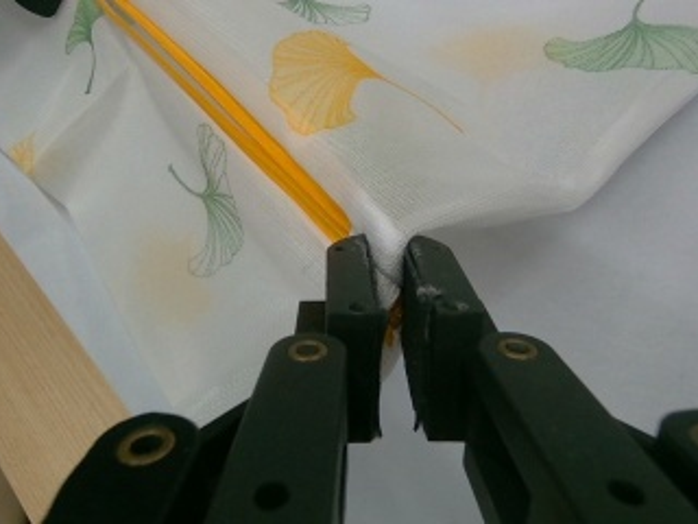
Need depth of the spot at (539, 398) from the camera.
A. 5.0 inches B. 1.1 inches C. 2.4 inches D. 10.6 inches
C. 2.4 inches
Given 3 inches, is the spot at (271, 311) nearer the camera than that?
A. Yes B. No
B. No
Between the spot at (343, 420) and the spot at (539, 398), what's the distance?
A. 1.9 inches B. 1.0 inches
B. 1.0 inches
